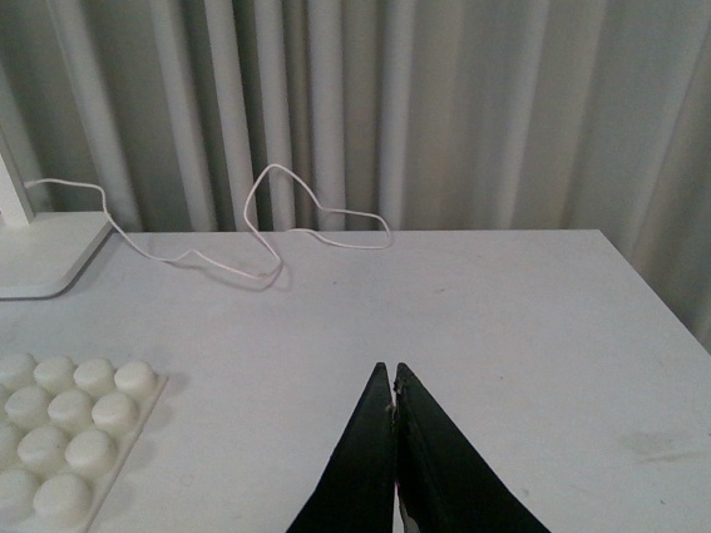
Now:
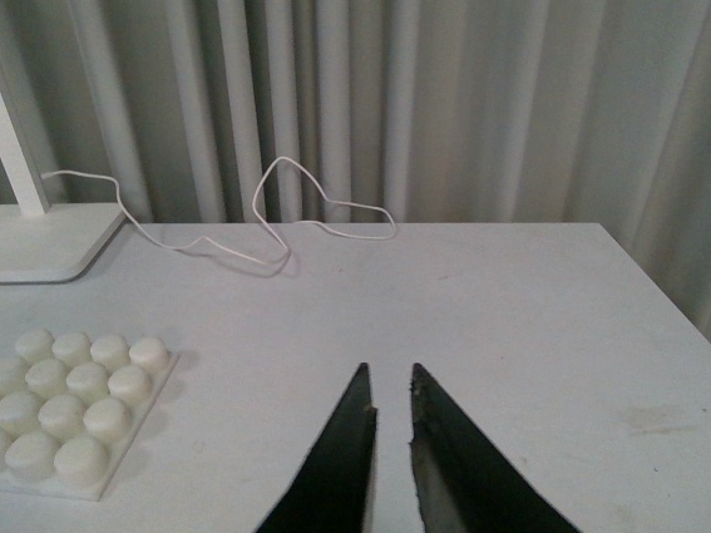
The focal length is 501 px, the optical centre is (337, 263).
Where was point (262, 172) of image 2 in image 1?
[253, 179]
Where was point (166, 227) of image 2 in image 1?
[154, 237]
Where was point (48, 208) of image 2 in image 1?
[32, 218]
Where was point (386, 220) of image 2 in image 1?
[382, 228]
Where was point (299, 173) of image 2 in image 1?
[291, 180]
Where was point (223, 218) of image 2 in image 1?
[214, 227]
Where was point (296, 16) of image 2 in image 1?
[287, 19]
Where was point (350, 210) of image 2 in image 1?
[344, 217]
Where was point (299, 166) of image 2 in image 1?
[291, 173]
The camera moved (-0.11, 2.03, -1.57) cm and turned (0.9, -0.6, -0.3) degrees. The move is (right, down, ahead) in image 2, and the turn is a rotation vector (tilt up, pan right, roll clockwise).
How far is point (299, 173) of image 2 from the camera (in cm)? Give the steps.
Match in image 1: (291, 180)
Lens distortion: small
Without the rotation = (291, 180) rotated by (-0.9, 0.6, 0.3) degrees = (297, 188)
Shift in y = 188 - 173 = 15 px
Pixels from centre = 188 - 263 = -75 px
Depth = (focal length * move down - pixels from centre * move ahead) / shift = (501 * 2.03 - (-75) * (-1.57)) / 15 = (1017.03 - 117.75) / 15 = 899.28 / 15 = 60.0 cm
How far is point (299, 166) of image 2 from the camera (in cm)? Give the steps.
Match in image 1: (291, 173)
Lens distortion: small
Without the rotation = (291, 173) rotated by (-0.9, 0.6, 0.3) degrees = (297, 181)
Shift in y = 181 - 166 = 15 px
Pixels from centre = 181 - 263 = -82 px
Depth = (focal length * move down - pixels from centre * move ahead) / shift = (501 * 2.03 - (-82) * (-1.57)) / 15 = (1017.03 - 128.74) / 15 = 888.29 / 15 = 59.2 cm
